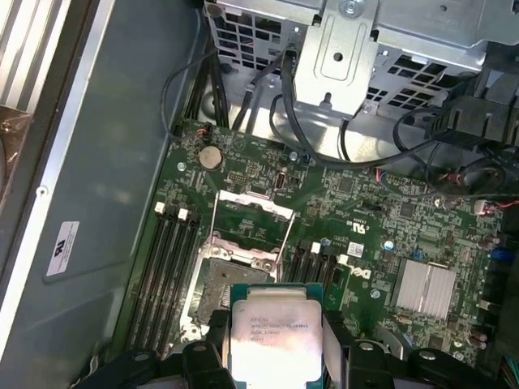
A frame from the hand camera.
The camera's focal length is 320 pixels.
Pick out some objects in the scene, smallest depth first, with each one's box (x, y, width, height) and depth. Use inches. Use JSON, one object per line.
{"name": "silver metal bracket", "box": [294, 0, 85, 118], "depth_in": 8.3}
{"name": "black cable", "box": [281, 55, 154, 114], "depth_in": 8.7}
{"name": "black cable", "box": [160, 50, 55, 92], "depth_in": 10.2}
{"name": "silver heatsink", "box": [395, 260, 62, 59], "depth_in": 10.6}
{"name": "black RAM slot", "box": [323, 255, 14, 38], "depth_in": 10.8}
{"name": "black cable", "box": [392, 108, 48, 63], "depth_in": 10.9}
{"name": "black RAM slot", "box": [304, 253, 18, 30], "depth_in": 10.9}
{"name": "black cable", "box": [426, 143, 93, 56], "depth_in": 10.9}
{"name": "black RAM slot", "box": [294, 251, 17, 32], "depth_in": 10.9}
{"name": "black RAM slot", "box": [285, 246, 20, 36], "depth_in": 10.9}
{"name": "black RAM slot", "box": [156, 214, 43, 140], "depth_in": 11.0}
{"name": "black RAM slot", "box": [134, 216, 42, 132], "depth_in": 11.0}
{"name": "black RAM slot", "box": [126, 217, 43, 132], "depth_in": 11.0}
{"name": "black RAM slot", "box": [144, 220, 42, 129], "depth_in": 11.0}
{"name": "green motherboard", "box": [112, 121, 389, 244], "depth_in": 11.2}
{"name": "black cable", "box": [232, 55, 51, 75], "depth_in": 12.1}

